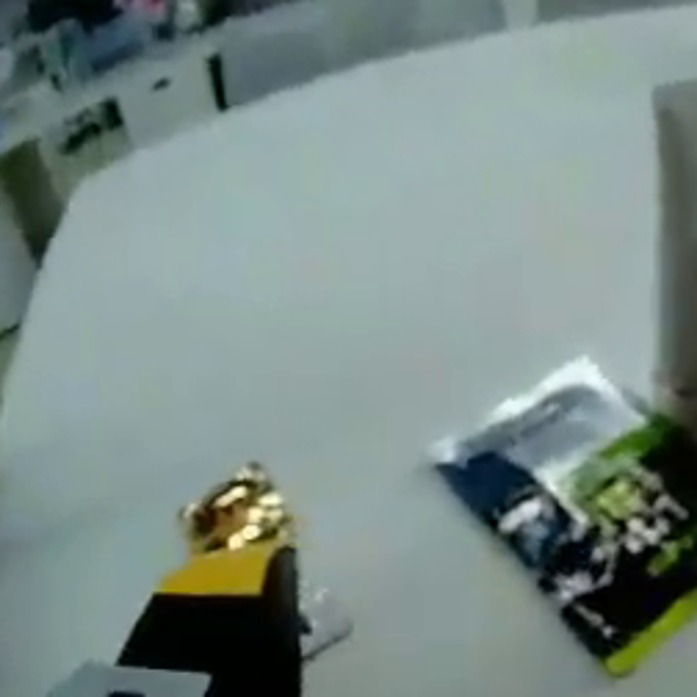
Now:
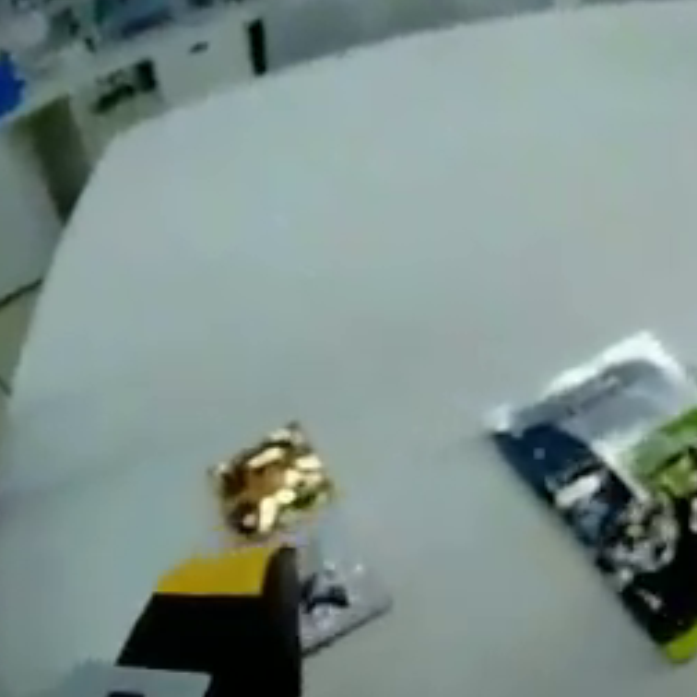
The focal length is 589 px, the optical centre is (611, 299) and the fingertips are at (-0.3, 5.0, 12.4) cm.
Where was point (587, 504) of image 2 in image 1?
[529, 529]
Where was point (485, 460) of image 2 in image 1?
[432, 490]
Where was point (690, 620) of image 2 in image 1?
[629, 635]
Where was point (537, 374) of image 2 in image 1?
[483, 404]
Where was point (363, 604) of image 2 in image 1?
[324, 630]
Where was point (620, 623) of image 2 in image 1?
[563, 641]
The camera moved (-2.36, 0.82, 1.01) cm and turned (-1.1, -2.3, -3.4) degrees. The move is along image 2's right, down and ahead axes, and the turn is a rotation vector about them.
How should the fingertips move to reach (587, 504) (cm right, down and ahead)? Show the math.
Same point in image 1: (529, 529)
Lens distortion: too large to triangulate
Depth by eye ≈ 25.7 cm
Right of the camera ≈ -1.1 cm
Down from the camera ≈ 9.4 cm
Offset = (right, down, depth) − fingertips = (-1.1, 9.4, 25.7) − (-0.3, 5.0, 12.4) = (-0.8, 4.4, 13.3) cm
Between the fingers? no
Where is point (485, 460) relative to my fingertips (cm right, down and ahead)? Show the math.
Same point in image 1: (432, 490)
Lens distortion: too large to triangulate
Depth by eye ≈ 27.8 cm
Right of the camera ≈ -6.2 cm
Down from the camera ≈ 7.9 cm
Offset = (right, down, depth) − fingertips = (-6.2, 7.9, 27.8) − (-0.3, 5.0, 12.4) = (-5.9, 2.9, 15.4) cm
Between the fingers? no
